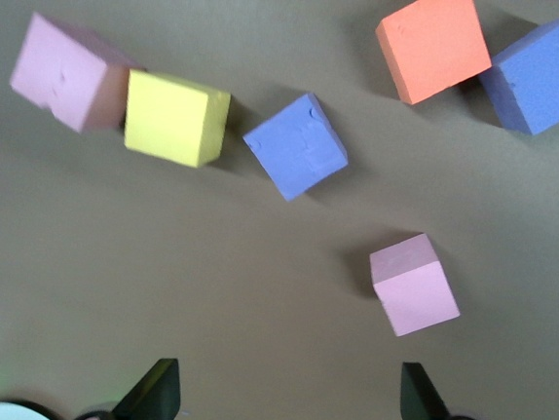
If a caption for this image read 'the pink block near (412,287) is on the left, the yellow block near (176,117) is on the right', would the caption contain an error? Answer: yes
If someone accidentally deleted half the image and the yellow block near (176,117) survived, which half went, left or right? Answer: right
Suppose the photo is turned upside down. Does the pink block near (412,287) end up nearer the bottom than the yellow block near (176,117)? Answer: no
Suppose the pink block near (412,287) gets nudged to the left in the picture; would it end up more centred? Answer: yes
